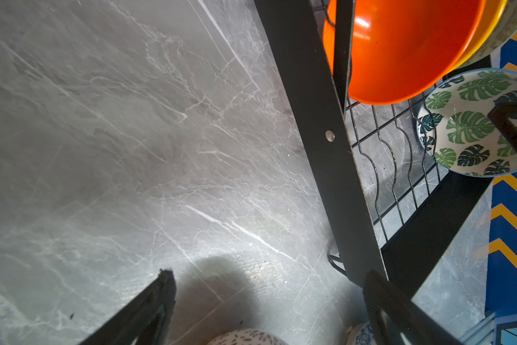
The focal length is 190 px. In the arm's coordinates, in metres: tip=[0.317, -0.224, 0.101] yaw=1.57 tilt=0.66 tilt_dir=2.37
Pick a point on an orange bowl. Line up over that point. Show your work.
Orange bowl: pixel (412, 36)
Where the gripper would land: (225, 231)
Offset right in the picture ≈ 0.143 m
Offset up in the picture ≈ 0.158 m
Picture right, in the arm's axes = (cos(yaw), sin(yaw)) = (cos(1.57), sin(1.57)) = (0.001, 1.000)
Picture up, in the arm's axes = (-sin(yaw), cos(yaw)) = (-1.000, 0.001)
Move = offset right × picture right + offset up × picture up = 0.143 × (0.001, 1.000) + 0.158 × (-1.000, 0.001) = (-0.158, 0.143) m
Target = tip + move = (0.317, -0.224) + (-0.158, 0.143) = (0.159, -0.081) m
Length of the move = √((-0.158)² + 0.143²) = 0.213 m
Lined up to begin with (within 0.02 m)? 0.213 ≥ 0.02, so no
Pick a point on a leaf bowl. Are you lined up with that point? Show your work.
Leaf bowl: pixel (470, 148)
Where the gripper would land: (225, 231)
Offset right in the picture ≈ 0.328 m
Offset up in the picture ≈ 0.078 m
Picture right, in the arm's axes = (cos(yaw), sin(yaw)) = (cos(1.57), sin(1.57)) = (0.001, 1.000)
Picture up, in the arm's axes = (-sin(yaw), cos(yaw)) = (-1.000, 0.001)
Move = offset right × picture right + offset up × picture up = 0.328 × (0.001, 1.000) + 0.078 × (-1.000, 0.001) = (-0.078, 0.328) m
Target = tip + move = (0.317, -0.224) + (-0.078, 0.328) = (0.239, 0.104) m
Length of the move = √((-0.078)² + 0.328²) = 0.337 m
Lined up (within 0.02 m)? 0.337 ≥ 0.02, so no
